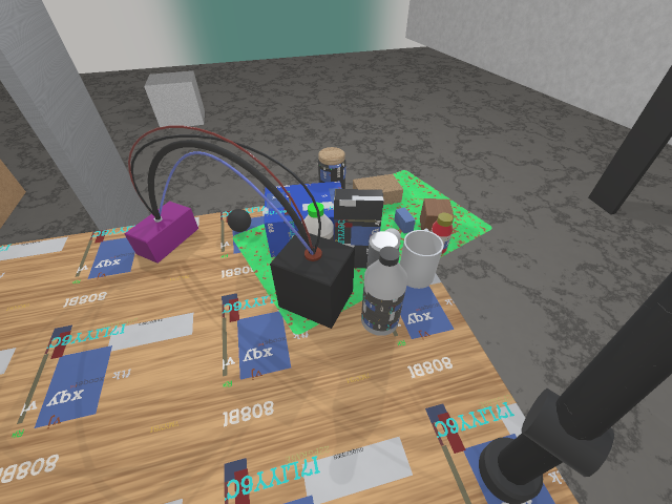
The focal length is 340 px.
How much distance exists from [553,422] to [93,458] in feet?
1.88

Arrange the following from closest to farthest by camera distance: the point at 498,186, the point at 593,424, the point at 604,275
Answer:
the point at 593,424 → the point at 604,275 → the point at 498,186

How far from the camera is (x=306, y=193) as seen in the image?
740 mm

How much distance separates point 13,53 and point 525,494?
1725mm

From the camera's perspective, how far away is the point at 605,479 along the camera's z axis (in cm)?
111.5

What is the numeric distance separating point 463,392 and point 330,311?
24.4cm

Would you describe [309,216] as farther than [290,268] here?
Yes

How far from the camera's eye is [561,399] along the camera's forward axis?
1.042 feet

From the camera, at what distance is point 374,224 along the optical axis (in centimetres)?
62.6

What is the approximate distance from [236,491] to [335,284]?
308 millimetres

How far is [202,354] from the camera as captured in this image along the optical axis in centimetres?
57.5

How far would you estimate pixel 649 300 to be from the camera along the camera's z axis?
0.25m

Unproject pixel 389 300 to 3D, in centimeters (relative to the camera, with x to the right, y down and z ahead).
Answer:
(8.3, 7.6, 52.7)

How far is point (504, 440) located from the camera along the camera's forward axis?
17.57 inches

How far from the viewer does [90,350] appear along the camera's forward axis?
0.58 meters

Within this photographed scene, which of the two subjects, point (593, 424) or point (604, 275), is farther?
point (604, 275)

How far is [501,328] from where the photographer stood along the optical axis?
1528 millimetres

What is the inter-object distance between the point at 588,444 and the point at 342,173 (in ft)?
2.07

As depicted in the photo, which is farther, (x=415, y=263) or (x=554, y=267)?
(x=554, y=267)

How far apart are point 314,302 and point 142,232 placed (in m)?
0.41

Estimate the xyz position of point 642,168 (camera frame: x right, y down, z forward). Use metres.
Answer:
(1.706, -0.465, 1.879)

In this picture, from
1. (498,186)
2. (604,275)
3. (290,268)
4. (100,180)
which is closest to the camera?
(290,268)

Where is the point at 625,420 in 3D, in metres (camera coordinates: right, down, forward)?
(1.068, 0.622, 1.245)
